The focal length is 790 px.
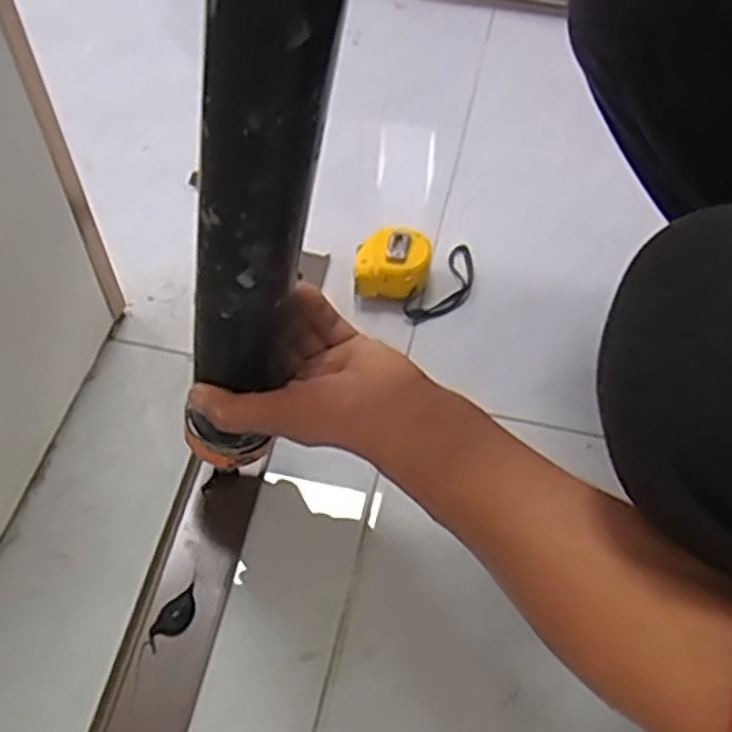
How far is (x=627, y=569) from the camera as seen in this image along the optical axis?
13.07 inches

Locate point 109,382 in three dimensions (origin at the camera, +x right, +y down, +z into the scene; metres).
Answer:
(-0.209, 0.013, 0.649)

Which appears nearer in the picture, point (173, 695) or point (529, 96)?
point (173, 695)

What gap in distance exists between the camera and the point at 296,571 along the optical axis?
556mm

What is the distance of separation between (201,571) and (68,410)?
0.175m

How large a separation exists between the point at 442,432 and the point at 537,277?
360 millimetres

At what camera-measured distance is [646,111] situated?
46.8 cm

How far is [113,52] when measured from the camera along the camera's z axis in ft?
3.035

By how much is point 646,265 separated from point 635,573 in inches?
5.08

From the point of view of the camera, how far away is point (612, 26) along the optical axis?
1.513 feet

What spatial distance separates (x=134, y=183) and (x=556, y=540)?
2.011 feet

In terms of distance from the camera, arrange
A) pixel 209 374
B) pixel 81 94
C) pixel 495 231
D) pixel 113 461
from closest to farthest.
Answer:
pixel 209 374, pixel 113 461, pixel 495 231, pixel 81 94

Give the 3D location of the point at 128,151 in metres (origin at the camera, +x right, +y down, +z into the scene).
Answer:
(-0.246, -0.223, 0.831)

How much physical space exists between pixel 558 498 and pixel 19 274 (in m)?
0.408

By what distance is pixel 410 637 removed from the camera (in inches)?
20.91

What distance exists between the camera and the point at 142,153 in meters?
0.833

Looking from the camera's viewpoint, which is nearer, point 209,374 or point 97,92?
point 209,374

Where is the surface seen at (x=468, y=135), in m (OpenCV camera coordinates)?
(0.110, -0.248, 0.847)

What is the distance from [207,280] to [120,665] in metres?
0.275

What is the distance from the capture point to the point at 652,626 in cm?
31.1

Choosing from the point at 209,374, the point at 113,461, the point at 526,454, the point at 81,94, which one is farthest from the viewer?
the point at 81,94

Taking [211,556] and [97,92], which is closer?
[211,556]

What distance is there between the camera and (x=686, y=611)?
0.309 m
